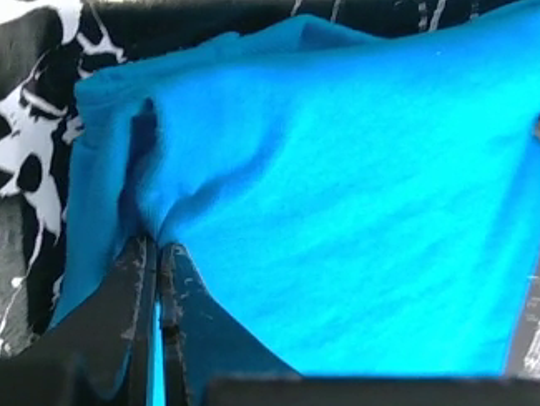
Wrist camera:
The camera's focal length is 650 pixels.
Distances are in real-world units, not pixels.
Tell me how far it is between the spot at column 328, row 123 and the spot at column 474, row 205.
About 9.0 cm
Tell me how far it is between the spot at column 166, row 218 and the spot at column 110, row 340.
About 6.1 cm
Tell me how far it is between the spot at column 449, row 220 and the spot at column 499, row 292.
About 6.6 cm
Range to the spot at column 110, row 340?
About 8.5 cm
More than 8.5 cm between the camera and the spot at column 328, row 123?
Yes
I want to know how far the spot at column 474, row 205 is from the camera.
About 23.4 cm
